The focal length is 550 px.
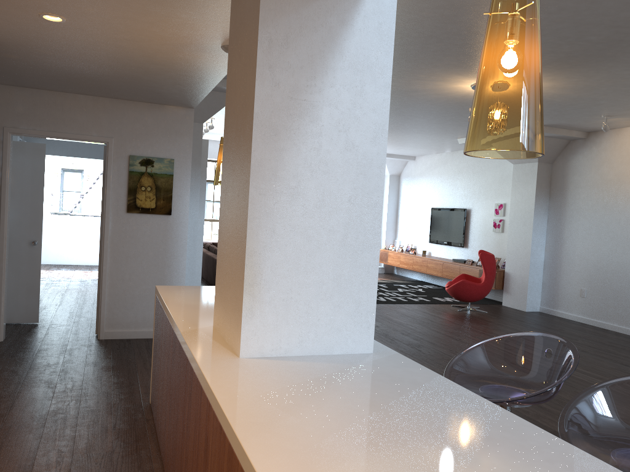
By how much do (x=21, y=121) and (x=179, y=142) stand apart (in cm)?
151

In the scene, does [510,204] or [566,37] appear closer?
[566,37]

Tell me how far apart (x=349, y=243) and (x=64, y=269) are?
1008cm

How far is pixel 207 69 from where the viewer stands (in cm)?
415

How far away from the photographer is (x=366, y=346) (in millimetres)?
2402

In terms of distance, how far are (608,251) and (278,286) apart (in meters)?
7.47

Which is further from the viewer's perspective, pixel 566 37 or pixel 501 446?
pixel 566 37

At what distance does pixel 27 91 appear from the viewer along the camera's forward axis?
17.5ft

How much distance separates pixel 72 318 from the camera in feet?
21.7

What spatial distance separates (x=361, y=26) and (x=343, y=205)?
29.9 inches

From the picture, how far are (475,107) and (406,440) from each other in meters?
0.92

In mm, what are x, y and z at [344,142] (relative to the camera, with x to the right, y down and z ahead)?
(126, -393, 2303)

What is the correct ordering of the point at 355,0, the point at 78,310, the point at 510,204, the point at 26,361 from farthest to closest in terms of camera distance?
the point at 510,204 > the point at 78,310 > the point at 26,361 > the point at 355,0

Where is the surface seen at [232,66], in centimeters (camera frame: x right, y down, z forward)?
(-39, -80, 258)

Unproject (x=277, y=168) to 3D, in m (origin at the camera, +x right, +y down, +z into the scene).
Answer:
(-0.15, -0.27, 2.20)

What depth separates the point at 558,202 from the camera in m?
9.13

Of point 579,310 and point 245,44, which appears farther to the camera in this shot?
point 579,310

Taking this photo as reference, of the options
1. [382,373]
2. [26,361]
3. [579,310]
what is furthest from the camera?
[579,310]

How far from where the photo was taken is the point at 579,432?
5.72 ft

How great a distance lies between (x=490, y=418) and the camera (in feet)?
5.56

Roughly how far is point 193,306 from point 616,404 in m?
2.25

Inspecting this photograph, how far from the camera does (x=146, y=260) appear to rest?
5816 mm

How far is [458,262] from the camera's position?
36.8 ft
